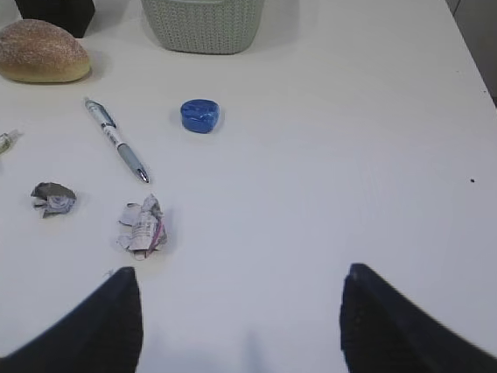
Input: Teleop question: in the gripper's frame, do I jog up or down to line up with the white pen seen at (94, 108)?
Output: down
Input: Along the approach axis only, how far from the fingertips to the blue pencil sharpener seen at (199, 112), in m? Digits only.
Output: 0.357
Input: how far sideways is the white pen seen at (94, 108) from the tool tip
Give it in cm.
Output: 15.2 left
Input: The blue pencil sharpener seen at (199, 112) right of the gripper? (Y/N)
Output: N
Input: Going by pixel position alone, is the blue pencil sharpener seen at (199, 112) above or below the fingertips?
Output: above
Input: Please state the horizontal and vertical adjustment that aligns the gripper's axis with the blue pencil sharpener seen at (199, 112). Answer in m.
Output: 0.035 left, 0.045 down
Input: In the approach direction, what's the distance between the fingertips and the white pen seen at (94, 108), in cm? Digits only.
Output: 37.3
